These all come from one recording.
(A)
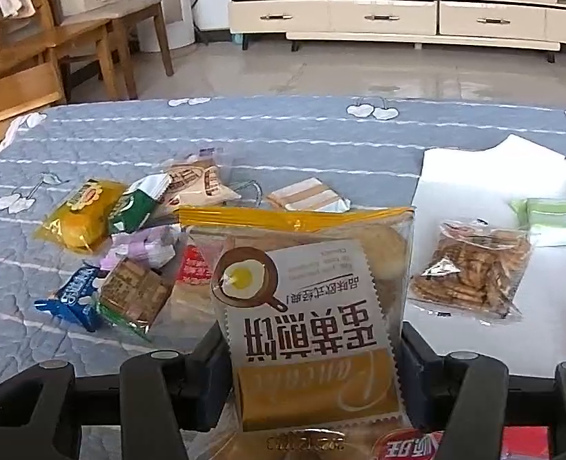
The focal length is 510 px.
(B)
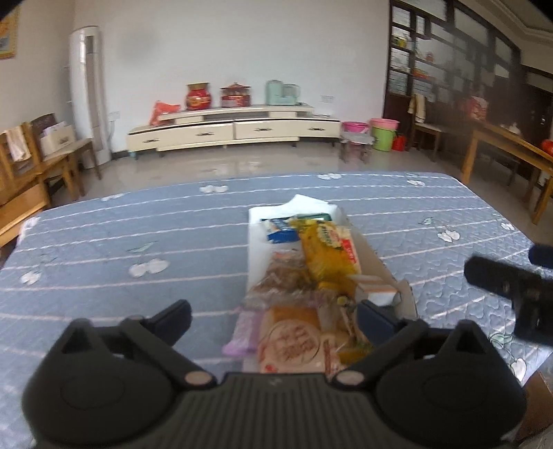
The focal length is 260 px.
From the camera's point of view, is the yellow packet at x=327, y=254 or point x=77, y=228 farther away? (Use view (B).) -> point x=77, y=228
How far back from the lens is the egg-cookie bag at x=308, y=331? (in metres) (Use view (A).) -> 0.12
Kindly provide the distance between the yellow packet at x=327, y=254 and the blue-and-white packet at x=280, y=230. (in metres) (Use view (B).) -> 0.14
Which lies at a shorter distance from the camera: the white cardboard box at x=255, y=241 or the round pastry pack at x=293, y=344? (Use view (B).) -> round pastry pack
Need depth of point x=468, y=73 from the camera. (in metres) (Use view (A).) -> 2.36
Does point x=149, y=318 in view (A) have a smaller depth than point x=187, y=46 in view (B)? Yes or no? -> yes
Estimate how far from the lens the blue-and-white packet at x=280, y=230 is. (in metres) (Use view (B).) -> 0.43
